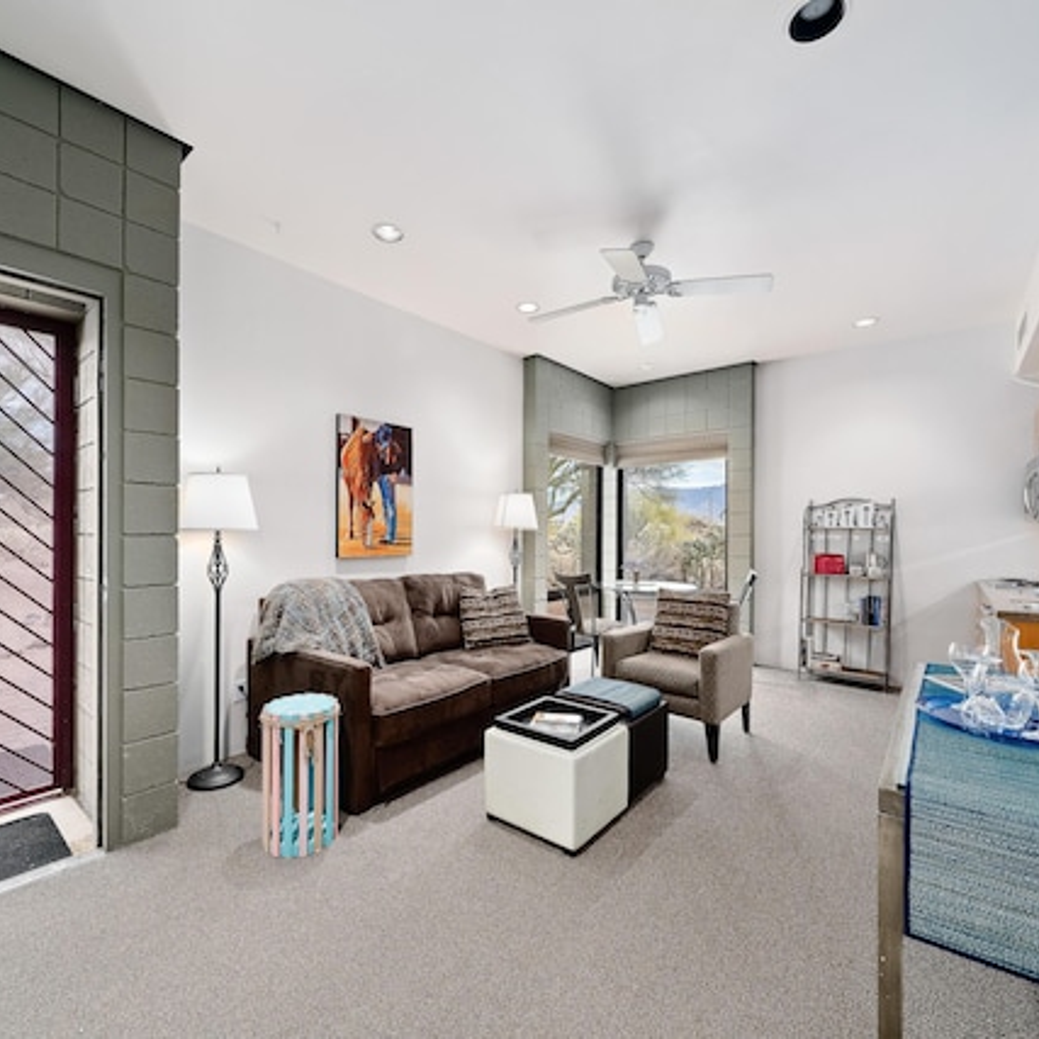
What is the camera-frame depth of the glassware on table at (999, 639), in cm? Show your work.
Opposite edges: (999, 616), (1000, 672)
True size parallel to the image plane ≈ 17.3 cm
Apparent size = √((1000 - 999)² + (672 - 616)²) = 56 px
Focal length ≈ 580 px
Depth = focal length · true size / apparent size = 580 · 17.3 / 56 = 179.2 cm
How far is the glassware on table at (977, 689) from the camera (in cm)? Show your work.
Opposite edges: (971, 646), (982, 729)
True size parallel to the image plane ≈ 22.6 cm
Apparent size = √((982 - 971)² + (729 - 646)²) = 84 px
Depth = focal length · true size / apparent size = 580 · 22.6 / 84 = 156.0 cm
